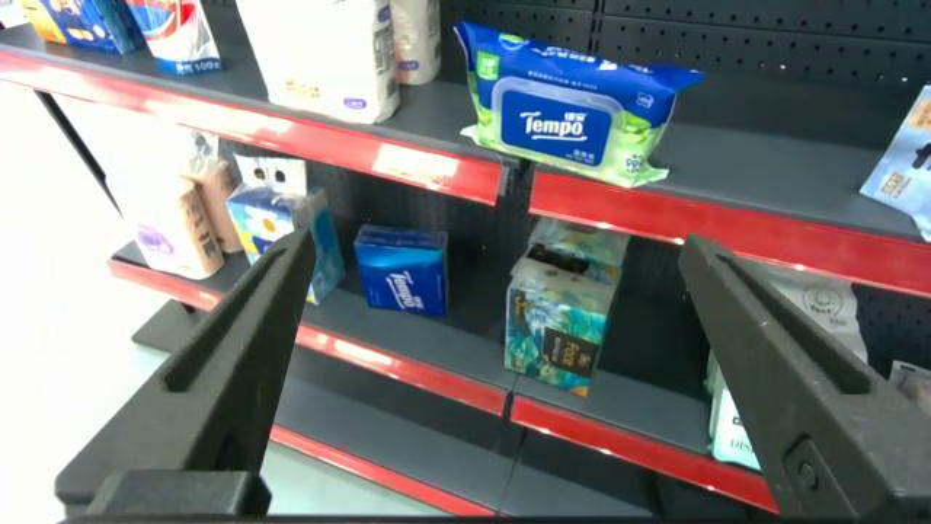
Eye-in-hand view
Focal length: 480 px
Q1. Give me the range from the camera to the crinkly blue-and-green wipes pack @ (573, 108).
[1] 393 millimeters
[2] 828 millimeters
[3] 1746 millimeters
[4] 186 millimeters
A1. 1

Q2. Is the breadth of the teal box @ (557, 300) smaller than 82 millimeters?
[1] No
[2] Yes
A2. 1

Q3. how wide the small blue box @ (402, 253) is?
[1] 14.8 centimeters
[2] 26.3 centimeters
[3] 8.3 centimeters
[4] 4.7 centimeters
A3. 1

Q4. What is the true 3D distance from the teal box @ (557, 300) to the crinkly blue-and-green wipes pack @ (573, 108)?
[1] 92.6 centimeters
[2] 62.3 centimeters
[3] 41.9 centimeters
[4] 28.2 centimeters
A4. 4

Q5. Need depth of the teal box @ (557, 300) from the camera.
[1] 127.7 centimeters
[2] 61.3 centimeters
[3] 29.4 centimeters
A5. 2

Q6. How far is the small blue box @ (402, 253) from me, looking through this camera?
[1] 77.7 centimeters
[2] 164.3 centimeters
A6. 1

